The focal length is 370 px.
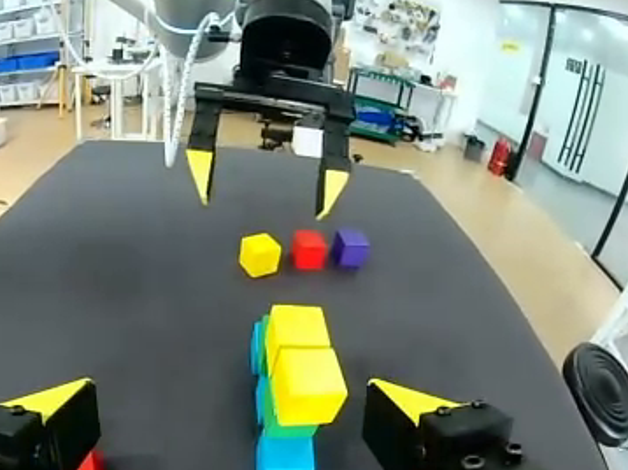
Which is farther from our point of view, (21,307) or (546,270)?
(546,270)

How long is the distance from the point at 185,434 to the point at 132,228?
26.5 centimetres

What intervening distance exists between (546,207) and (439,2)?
2.596m

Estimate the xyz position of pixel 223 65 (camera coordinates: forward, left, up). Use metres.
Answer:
(3.561, 0.887, 1.810)

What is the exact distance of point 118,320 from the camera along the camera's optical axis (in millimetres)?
275

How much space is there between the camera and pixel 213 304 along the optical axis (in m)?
0.320

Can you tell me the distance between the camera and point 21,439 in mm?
50

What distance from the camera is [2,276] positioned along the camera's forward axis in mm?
273

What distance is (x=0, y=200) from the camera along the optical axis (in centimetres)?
160.8

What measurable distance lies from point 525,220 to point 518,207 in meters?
0.277

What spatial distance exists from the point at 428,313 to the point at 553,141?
4.358m

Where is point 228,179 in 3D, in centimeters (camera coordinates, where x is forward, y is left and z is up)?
(55.1, 12.8, 8.5)

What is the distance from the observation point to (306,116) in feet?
0.982

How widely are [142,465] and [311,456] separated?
10.5 centimetres

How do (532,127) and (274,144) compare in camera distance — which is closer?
(274,144)

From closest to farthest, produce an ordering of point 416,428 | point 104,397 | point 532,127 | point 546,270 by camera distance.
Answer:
point 416,428 → point 104,397 → point 546,270 → point 532,127

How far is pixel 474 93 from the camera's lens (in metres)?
4.266

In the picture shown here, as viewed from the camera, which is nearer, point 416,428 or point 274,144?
point 416,428

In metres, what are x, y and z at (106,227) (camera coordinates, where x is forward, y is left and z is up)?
(0.383, 0.239, 0.012)

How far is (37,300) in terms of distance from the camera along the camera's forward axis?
0.865 feet

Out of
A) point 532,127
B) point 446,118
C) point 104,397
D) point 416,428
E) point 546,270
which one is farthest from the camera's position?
point 446,118

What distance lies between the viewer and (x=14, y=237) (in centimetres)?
32.7

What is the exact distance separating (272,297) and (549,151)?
449.7cm
